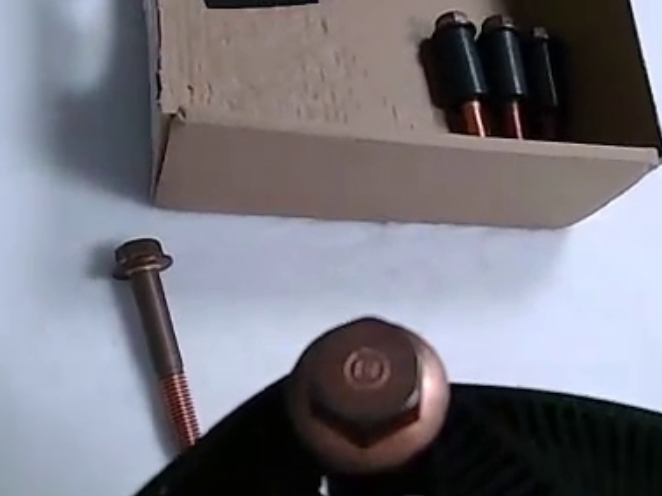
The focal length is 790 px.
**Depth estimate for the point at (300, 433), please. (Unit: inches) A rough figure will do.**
4

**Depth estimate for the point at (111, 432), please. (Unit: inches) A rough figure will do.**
11

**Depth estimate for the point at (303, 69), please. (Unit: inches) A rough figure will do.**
14

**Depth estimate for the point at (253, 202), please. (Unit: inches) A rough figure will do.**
12

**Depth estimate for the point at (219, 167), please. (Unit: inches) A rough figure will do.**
11

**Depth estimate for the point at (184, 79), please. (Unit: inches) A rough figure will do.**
13

